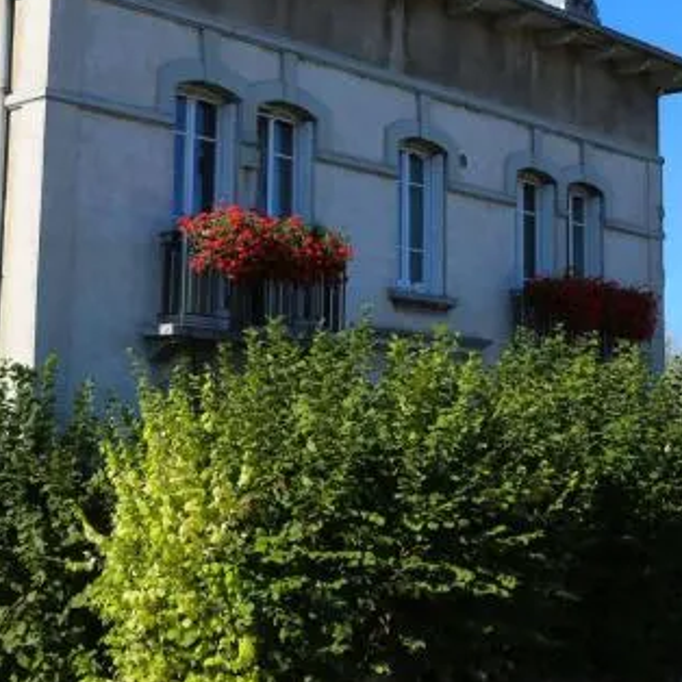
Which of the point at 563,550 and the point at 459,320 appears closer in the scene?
the point at 563,550

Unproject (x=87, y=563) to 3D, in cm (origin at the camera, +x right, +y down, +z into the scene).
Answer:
(-188, 165, 1132)

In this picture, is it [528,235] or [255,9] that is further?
[528,235]

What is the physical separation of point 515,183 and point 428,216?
1.57 metres

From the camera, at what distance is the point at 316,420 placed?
35.3ft

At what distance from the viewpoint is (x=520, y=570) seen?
11100 millimetres

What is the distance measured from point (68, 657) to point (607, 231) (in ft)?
34.6

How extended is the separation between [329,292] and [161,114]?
2.42 m

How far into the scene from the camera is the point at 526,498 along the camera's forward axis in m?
11.1

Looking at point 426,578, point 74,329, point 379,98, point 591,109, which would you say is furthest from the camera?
point 591,109

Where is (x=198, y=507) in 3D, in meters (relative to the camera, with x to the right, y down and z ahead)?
(-0.98, 1.14, 10.51)

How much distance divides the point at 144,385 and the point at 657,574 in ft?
14.5

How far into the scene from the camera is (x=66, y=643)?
38.3 feet

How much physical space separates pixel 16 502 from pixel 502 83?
899cm

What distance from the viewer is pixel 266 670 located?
1027cm

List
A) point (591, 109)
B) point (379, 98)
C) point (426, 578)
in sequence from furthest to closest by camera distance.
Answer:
point (591, 109) > point (379, 98) > point (426, 578)

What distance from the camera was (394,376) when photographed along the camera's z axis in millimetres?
11460

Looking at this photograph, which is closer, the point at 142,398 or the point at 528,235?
the point at 142,398

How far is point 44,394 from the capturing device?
1294cm

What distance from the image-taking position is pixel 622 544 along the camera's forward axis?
487 inches

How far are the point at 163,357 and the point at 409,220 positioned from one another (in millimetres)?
4126

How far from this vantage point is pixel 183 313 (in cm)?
1396

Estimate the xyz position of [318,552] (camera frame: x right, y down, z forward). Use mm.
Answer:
(-155, 1433, 10352)
